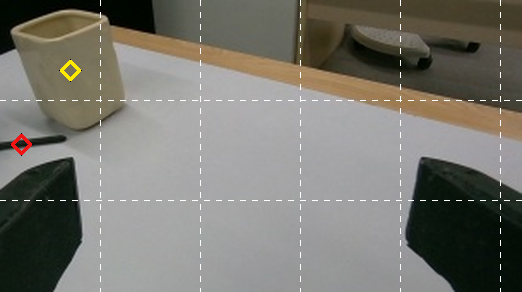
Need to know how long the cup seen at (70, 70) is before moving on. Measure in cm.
~13.3 centimeters.
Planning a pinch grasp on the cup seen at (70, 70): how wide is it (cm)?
~9.5 centimeters.
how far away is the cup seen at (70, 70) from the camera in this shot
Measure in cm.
~36.8 centimeters.
